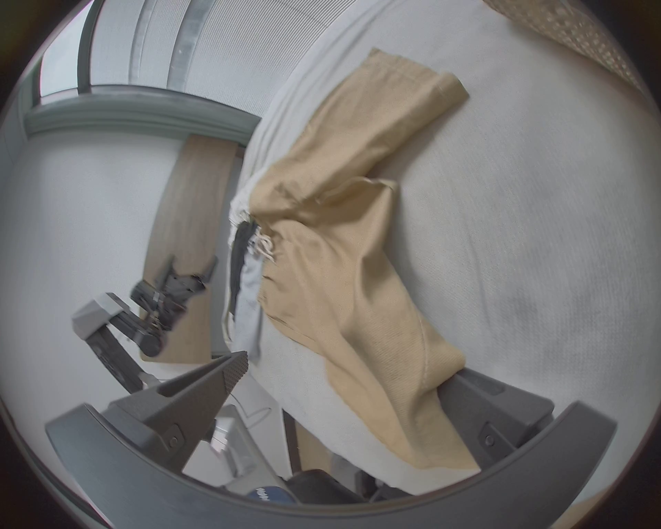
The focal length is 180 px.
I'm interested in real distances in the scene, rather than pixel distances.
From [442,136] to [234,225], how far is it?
0.69 meters

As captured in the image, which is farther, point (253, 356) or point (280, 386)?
point (253, 356)

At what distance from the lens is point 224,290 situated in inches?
36.13

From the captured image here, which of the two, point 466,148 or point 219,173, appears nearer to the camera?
point 466,148

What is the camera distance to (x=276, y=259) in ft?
1.19

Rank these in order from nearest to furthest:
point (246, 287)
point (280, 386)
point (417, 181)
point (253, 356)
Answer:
point (417, 181), point (280, 386), point (253, 356), point (246, 287)

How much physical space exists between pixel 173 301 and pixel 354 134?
0.42 metres

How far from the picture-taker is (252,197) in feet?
1.22

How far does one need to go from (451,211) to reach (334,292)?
12.2 centimetres

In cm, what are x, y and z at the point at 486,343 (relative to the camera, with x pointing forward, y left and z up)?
(8.5, -9.9, -4.9)

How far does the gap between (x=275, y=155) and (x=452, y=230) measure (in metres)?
0.54

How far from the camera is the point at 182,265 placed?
2.622ft

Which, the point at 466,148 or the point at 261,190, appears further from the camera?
the point at 261,190

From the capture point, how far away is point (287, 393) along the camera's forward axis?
0.29 m

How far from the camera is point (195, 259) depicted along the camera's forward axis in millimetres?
845

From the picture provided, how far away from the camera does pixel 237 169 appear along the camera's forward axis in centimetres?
119.4

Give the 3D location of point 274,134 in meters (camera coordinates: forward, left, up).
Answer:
(0.532, 0.198, 0.463)

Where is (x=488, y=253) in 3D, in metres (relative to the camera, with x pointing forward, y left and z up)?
(0.091, -0.100, 0.007)

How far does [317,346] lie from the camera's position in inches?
8.90

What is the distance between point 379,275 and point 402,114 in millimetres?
137

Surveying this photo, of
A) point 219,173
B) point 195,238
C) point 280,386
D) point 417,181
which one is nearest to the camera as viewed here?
point 417,181

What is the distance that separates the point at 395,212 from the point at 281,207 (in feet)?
0.61

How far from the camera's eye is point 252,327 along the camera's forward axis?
17.09 inches
